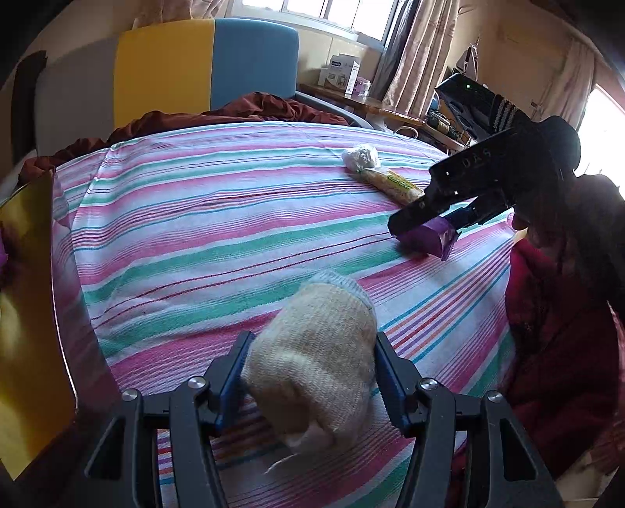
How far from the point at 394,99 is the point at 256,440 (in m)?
1.846

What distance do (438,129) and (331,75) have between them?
93.0cm

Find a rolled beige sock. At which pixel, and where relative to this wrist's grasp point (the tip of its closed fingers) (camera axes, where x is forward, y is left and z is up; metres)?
[313,352], offset (-0.043, -0.001, 0.005)

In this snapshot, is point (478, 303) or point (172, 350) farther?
point (478, 303)

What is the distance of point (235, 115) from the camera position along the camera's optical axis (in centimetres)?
47.4

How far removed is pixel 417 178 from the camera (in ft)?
1.234

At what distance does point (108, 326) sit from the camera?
108 mm

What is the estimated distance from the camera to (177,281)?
0.141 m

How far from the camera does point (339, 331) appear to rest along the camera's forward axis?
3.86 inches

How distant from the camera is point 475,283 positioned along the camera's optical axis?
21.0cm

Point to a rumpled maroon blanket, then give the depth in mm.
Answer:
(250, 110), 485 mm

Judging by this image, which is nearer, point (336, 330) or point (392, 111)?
point (336, 330)

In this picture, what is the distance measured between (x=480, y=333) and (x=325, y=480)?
0.554ft

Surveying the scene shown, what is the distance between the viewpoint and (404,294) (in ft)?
0.584

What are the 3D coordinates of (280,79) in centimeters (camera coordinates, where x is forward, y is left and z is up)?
(75.4, 12.6, 81.4)

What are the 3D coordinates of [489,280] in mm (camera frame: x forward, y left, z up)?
(221, -206, -7)

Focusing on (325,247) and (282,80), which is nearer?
(325,247)

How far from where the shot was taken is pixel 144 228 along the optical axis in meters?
0.164

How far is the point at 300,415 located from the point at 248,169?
0.264 metres

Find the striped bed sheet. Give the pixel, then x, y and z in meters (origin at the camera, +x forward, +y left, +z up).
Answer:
(219, 235), at (0.177, 0.072, 0.030)
